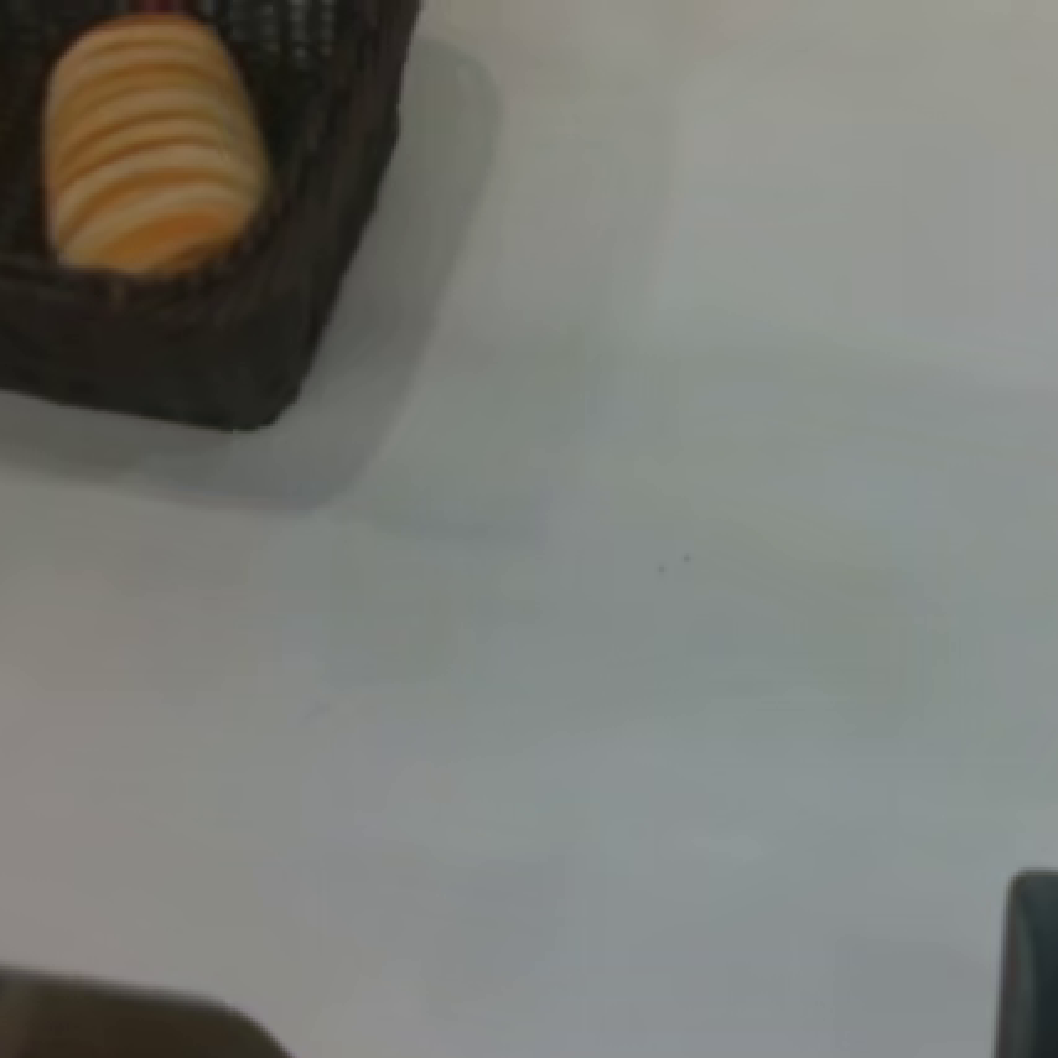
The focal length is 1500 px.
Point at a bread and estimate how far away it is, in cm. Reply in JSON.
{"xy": [147, 137], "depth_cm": 44.2}
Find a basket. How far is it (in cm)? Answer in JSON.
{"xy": [189, 348], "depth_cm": 41.0}
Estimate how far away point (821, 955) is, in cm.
42.2
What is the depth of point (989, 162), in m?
0.542
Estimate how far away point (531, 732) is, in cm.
44.8
